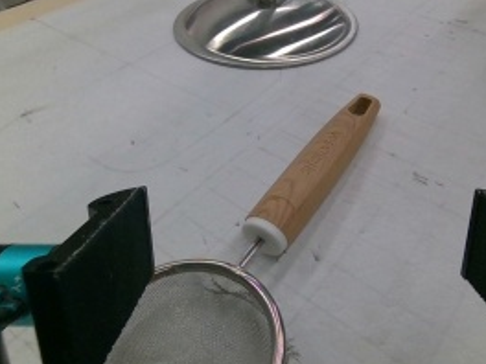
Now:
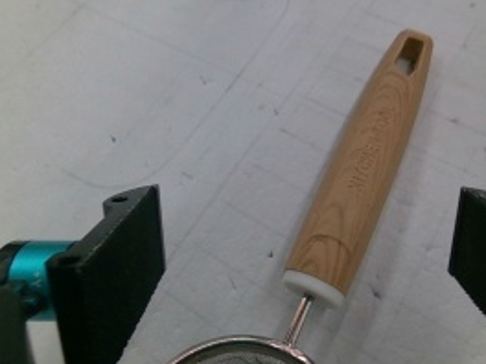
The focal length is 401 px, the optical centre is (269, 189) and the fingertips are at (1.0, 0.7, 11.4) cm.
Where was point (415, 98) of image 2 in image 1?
[361, 132]
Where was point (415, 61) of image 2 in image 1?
[364, 112]
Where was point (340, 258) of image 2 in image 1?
[286, 211]
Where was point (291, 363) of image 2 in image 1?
[239, 281]
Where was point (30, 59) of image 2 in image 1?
[82, 90]
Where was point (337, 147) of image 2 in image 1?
[298, 156]
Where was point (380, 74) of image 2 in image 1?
[336, 114]
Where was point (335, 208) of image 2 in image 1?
[288, 182]
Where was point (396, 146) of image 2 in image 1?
[341, 155]
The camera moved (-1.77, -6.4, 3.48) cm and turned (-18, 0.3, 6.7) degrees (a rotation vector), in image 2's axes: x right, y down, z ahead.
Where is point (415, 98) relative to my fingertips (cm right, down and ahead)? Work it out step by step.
Same point in image 1: (361, 132)
Lens distortion: small
With the camera's turn undone = (361, 132) rotated by (18, -0.3, -6.7) degrees = (353, -19)
Parallax in y = -19 − 98 = -117 px
Pixels from centre = -19 − 189 = -208 px
Depth = (focal length × move down − pixels from centre × move ahead) / parallax = (401 × (-6.4) − (-208) × 3.48) / (-117) = (-2566.4 − (-723.84)) / (-117) = -1842.56 / (-117) = 15.7 cm
Right of the camera = (x − centre x) × depth / focal length = (415 − 269) × 15.7 / 401 = 5.7 cm
Down from the camera = (y − centre y) × depth / focal length = (98 − 189) × 15.7 / 401 = -3.6 cm
Offset = (right, down, depth) − fingertips = (5.7, -3.6, 15.7) − (1.0, 0.7, 11.4) = (4.7, -4.3, 4.3) cm
Between the fingers? no
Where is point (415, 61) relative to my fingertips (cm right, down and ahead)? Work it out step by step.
Same point in image 1: (364, 112)
Lens distortion: small
With the camera's turn undone = (364, 112) rotated by (18, -0.3, -6.7) degrees = (355, -44)
Parallax in y = -44 − 61 = -105 px
Pixels from centre = -44 − 189 = -233 px
Depth = (focal length × move down − pixels from centre × move ahead) / parallax = (401 × (-6.4) − (-233) × 3.48) / (-105) = (-2566.4 − (-810.84)) / (-105) = -1755.56 / (-105) = 16.7 cm
Right of the camera = (x − centre x) × depth / focal length = (415 − 269) × 16.7 / 401 = 6.1 cm
Down from the camera = (y − centre y) × depth / focal length = (61 − 189) × 16.7 / 401 = -5.3 cm
Offset = (right, down, depth) − fingertips = (6.1, -5.3, 16.7) − (1.0, 0.7, 11.4) = (5.1, -6.0, 5.3) cm
Between the fingers? no
